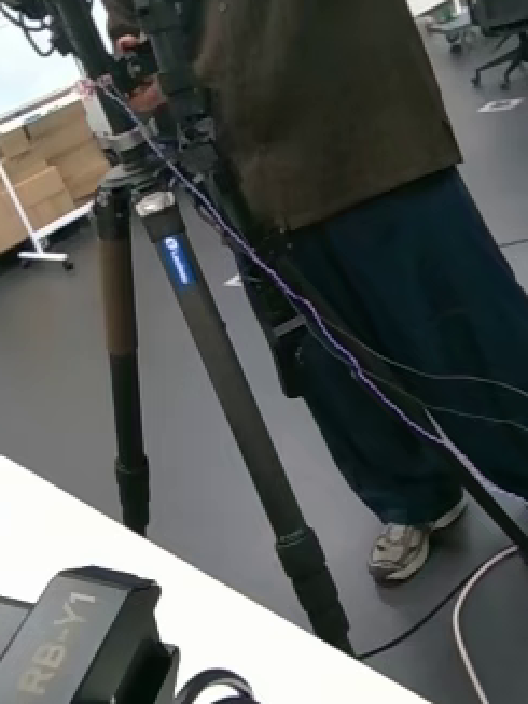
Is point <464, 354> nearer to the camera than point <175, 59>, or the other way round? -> point <175, 59>
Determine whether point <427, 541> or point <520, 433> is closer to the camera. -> point <520, 433>
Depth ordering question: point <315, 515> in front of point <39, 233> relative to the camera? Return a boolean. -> true
